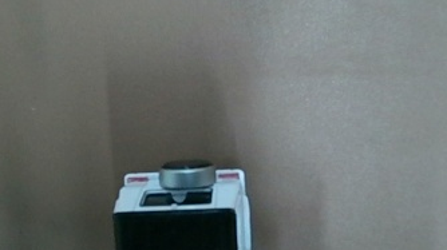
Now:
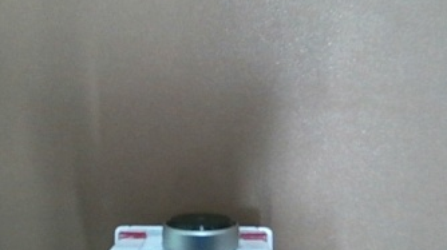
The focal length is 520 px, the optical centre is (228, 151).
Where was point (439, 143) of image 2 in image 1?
[397, 98]
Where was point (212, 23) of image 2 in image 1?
[214, 13]
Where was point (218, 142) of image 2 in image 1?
[224, 105]
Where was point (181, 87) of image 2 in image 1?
[193, 64]
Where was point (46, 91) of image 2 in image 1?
[89, 73]
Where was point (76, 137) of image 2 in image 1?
[114, 107]
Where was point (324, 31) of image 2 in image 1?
[302, 15]
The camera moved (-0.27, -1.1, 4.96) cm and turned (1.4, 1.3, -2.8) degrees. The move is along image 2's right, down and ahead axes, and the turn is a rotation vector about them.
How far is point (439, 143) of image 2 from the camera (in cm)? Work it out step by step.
Match in image 1: (397, 98)
Lens distortion: small
Without the rotation = (397, 98) rotated by (-1.4, -1.3, 2.8) degrees = (386, 119)
Parallax in x = 386 - 439 = -53 px
Pixels from centre = 386 - 228 = 158 px
Depth = (focal length · move right - pixels from centre · move ahead) / parallax = (520 · (-0.27) - 158 · 4.96) / (-53) = (-140.4 - 783.68) / (-53) = -924.08 / (-53) = 17.4 cm
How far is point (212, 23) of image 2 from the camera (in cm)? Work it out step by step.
Match in image 1: (214, 13)
Lens distortion: small
Without the rotation = (214, 13) rotated by (-1.4, -1.3, 2.8) degrees = (209, 26)
Parallax in x = 209 - 212 = -3 px, too small to triangulate
Estimated depth ≈ 16.7 cm
